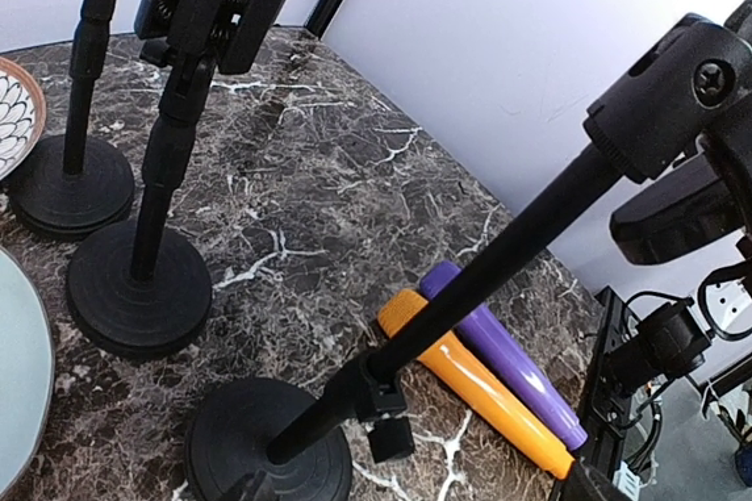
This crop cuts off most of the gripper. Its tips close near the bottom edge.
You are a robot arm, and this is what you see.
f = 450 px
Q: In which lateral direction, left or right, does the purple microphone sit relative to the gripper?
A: right
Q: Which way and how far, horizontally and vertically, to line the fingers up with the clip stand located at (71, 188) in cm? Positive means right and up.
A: -25.9, 2.4
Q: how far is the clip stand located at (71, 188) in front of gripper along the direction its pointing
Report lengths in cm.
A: 20.5
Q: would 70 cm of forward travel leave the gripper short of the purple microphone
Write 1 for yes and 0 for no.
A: 0
